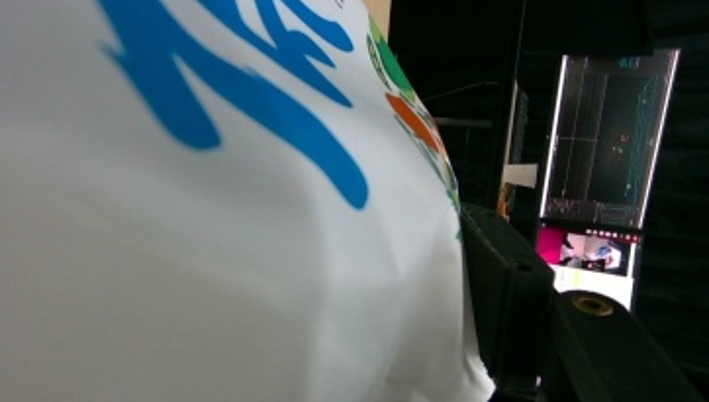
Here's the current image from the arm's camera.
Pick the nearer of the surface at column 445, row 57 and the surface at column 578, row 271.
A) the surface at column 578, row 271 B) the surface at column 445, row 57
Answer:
A) the surface at column 578, row 271
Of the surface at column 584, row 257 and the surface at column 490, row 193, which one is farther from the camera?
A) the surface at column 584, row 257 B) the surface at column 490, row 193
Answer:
A) the surface at column 584, row 257
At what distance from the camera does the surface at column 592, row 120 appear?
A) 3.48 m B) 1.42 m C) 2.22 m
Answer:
B) 1.42 m
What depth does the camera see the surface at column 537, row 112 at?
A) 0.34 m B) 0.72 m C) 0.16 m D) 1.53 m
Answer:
D) 1.53 m
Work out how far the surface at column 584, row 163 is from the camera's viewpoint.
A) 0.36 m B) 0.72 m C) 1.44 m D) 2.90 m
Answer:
C) 1.44 m
